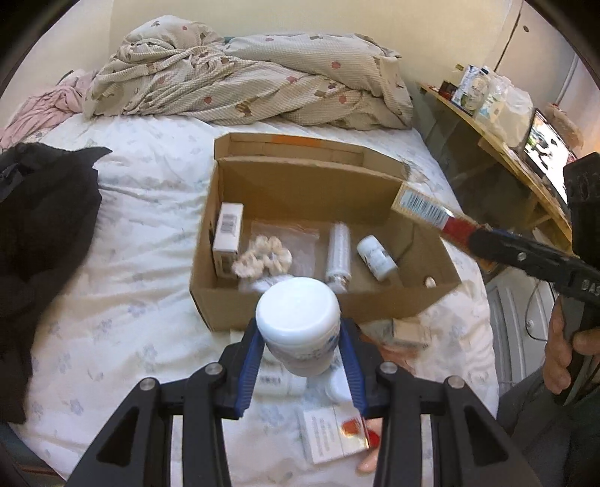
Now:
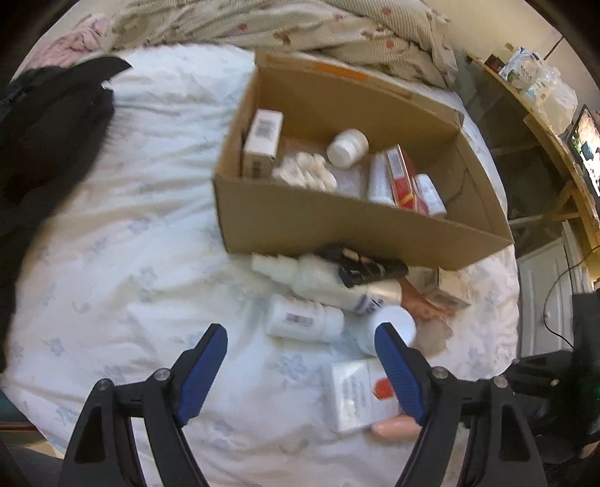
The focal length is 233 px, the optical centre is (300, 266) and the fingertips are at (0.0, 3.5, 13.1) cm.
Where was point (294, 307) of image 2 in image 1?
[265, 371]
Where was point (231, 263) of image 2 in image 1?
[214, 339]
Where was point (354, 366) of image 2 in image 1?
[322, 412]
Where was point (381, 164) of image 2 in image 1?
[334, 232]
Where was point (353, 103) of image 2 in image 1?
[303, 181]
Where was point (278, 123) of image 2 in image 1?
[239, 216]
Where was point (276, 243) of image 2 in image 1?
[246, 322]
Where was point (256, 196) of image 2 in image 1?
[224, 299]
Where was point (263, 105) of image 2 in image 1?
[226, 197]
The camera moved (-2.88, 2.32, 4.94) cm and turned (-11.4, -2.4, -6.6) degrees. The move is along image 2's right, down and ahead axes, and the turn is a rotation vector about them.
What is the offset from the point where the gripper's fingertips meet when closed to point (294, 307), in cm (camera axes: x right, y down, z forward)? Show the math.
In image 1: (265, 371)
Lens distortion: too large to triangulate
Depth by eye ≈ 17.5 cm
Right of the camera = (x − centre x) × depth / focal length = (294 − 300) × 17.5 / 233 = -0.5 cm
Down from the camera = (y − centre y) × depth / focal length = (307 − 266) × 17.5 / 233 = 3.1 cm
From the fingertips = (right, down, depth) − fingertips = (-0.5, 3.1, 17.5) − (0.0, 3.5, 13.1) = (-0.5, -0.4, 4.4) cm
Between the fingers? no
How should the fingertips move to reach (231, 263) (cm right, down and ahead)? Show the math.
In image 1: (214, 339)
Lens distortion: too large to triangulate
Depth by eye ≈ 19.0 cm
Right of the camera ≈ -5.8 cm
Down from the camera ≈ -0.2 cm
From the fingertips = (right, down, depth) − fingertips = (-5.8, -0.2, 19.0) − (0.0, 3.5, 13.1) = (-5.8, -3.7, 5.9) cm
Between the fingers? no
